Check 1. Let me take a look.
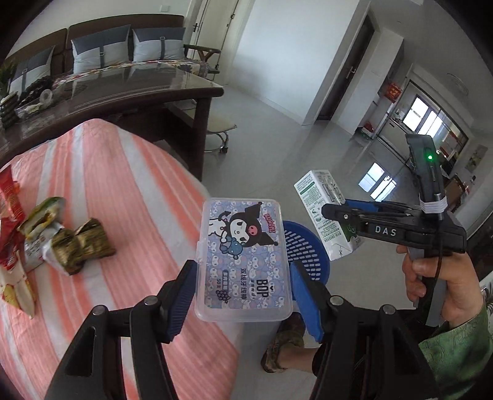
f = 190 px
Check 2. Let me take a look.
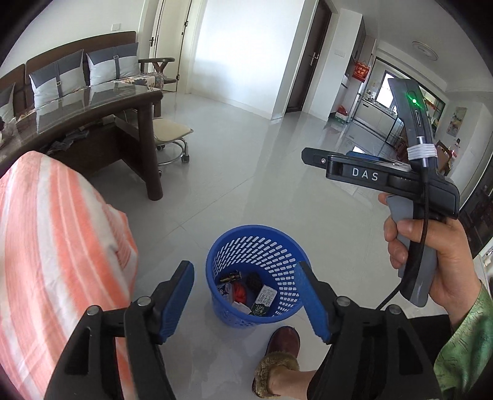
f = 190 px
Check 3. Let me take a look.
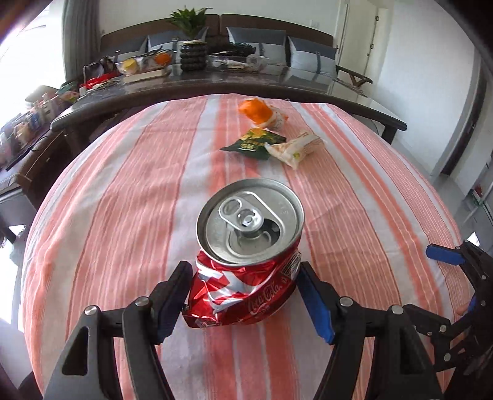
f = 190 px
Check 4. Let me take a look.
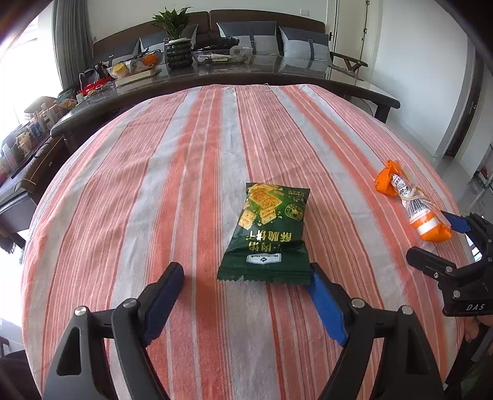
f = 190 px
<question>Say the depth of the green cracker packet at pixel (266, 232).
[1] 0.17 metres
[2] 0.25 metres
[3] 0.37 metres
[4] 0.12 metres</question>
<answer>4</answer>
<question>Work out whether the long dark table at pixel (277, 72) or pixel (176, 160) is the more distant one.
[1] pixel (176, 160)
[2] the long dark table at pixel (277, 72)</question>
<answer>2</answer>
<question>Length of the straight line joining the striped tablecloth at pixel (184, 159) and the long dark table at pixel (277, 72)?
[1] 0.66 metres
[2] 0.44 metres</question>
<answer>2</answer>
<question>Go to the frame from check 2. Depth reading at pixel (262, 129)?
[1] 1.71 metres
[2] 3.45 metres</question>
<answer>1</answer>
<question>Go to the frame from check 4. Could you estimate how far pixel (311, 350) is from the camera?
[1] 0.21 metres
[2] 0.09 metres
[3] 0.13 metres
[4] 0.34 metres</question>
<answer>2</answer>
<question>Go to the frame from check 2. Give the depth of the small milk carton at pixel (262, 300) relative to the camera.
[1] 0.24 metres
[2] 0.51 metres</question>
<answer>2</answer>
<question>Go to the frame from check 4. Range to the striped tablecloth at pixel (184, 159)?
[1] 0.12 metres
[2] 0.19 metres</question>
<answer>2</answer>
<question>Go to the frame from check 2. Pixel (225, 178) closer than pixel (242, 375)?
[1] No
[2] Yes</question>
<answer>1</answer>
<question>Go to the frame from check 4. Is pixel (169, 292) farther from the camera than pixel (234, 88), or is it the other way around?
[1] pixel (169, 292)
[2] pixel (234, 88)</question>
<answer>2</answer>
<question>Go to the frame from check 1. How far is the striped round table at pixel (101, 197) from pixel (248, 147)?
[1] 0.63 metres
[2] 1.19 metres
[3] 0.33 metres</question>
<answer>2</answer>
